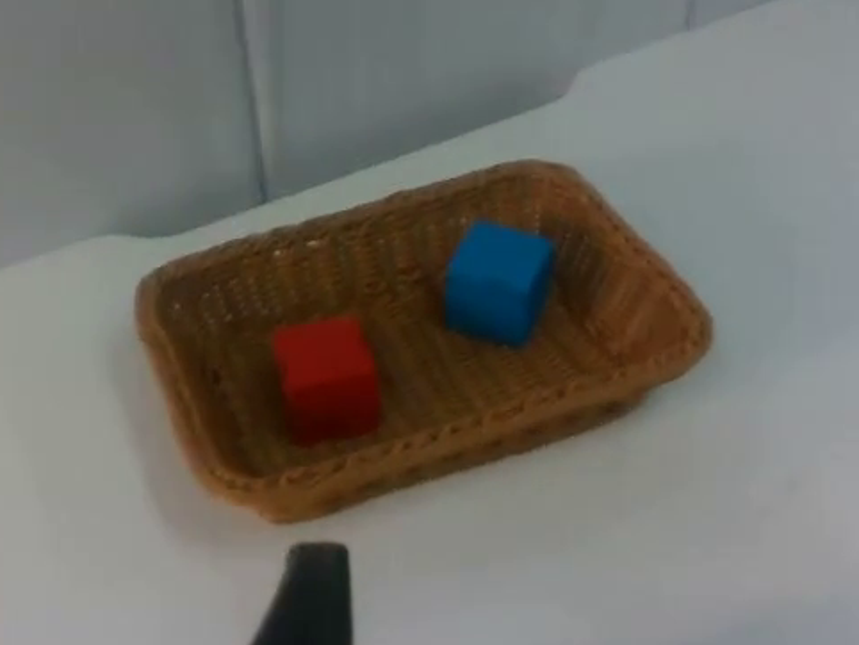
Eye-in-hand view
The straight-line distance between the blue cube at [499, 269] and the basket at [622, 326] is 8 cm.
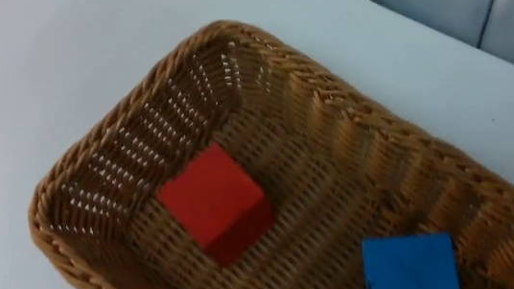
The straight-line distance between the red cube at [224, 210] and the basket at [348, 172] is 10 cm.
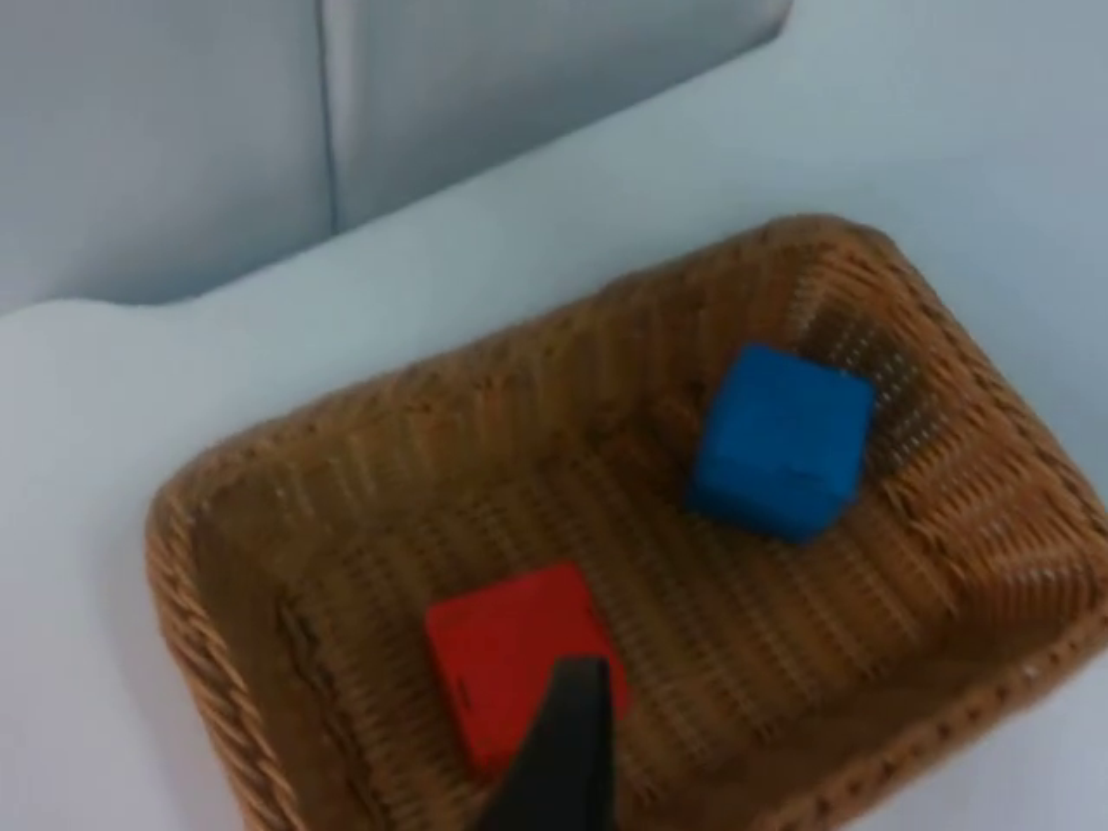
The straight-line distance between the blue cube at [783, 442] and the basket at [802, 676] is 9 cm.
